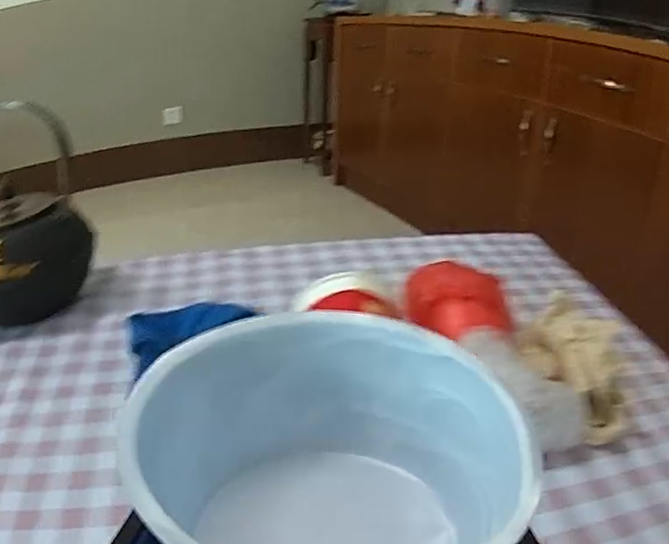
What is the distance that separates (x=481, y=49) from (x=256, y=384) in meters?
1.525

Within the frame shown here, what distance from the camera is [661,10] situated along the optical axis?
1112 mm

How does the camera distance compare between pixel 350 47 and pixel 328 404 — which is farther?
pixel 350 47

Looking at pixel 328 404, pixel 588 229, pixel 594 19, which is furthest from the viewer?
pixel 594 19

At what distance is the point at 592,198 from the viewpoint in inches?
46.30

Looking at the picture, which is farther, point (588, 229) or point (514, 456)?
point (588, 229)

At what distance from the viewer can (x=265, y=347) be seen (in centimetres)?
13.0

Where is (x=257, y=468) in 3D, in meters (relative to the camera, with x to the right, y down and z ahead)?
(-0.021, 0.052, 0.134)

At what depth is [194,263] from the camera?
20.40 inches

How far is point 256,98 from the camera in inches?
103.29

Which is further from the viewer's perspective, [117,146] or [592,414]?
[117,146]

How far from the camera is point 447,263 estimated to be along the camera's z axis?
15.38 inches

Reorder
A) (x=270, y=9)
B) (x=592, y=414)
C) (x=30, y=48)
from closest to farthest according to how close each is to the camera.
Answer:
(x=592, y=414), (x=30, y=48), (x=270, y=9)

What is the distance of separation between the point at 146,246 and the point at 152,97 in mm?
1001

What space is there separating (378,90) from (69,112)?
1.422m

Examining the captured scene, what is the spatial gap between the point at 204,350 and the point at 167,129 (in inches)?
102.74

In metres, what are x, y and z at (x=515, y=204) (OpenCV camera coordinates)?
(0.497, -0.199, 1.427)

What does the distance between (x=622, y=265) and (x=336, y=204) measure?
1247 mm

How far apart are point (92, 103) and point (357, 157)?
4.161 feet

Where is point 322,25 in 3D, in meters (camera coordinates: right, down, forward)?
(-0.050, -1.173, 2.340)

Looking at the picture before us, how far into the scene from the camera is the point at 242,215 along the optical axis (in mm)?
2030

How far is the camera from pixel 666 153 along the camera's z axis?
3.165 feet

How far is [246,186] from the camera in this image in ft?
7.849
